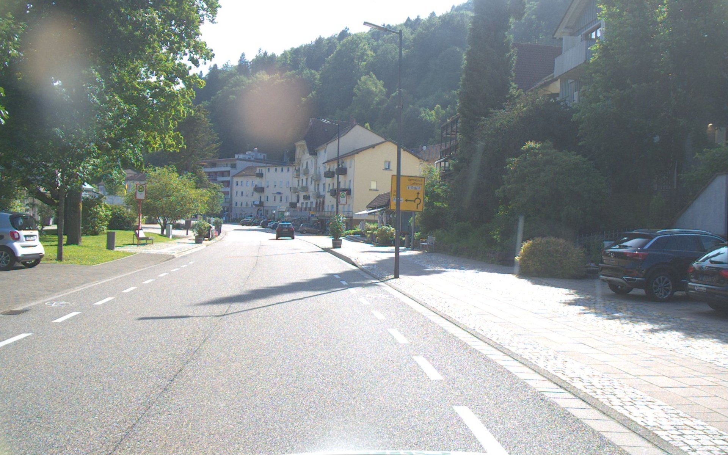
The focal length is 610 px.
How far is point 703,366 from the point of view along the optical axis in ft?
23.3

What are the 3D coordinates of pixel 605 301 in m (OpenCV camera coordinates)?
(5.14, 1.61, 13.37)

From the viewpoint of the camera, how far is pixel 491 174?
28522 mm

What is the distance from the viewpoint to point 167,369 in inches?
256

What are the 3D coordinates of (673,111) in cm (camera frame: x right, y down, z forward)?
(1228, -433, 2477)

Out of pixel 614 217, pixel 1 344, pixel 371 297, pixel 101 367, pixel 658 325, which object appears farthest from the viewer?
pixel 614 217

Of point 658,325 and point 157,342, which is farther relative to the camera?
point 658,325

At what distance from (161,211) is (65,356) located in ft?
163

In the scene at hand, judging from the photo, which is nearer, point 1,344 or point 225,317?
point 1,344

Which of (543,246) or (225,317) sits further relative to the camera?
(543,246)

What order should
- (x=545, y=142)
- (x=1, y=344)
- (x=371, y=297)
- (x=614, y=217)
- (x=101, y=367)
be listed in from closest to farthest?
(x=101, y=367) < (x=1, y=344) < (x=371, y=297) < (x=614, y=217) < (x=545, y=142)

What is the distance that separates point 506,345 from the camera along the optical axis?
8039mm

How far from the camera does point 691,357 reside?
24.9ft

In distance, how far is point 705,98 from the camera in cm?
2643

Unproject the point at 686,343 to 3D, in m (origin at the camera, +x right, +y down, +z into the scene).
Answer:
(4.42, 1.60, 8.56)

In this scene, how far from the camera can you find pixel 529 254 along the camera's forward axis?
63.1 ft

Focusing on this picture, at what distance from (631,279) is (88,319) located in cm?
1116

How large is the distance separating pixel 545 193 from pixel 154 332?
58.4 ft

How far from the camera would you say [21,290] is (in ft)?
43.8

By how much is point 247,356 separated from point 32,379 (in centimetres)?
219

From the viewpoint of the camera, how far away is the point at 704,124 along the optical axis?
2644 cm

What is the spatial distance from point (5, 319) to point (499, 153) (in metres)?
23.5

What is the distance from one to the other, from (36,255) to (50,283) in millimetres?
3485
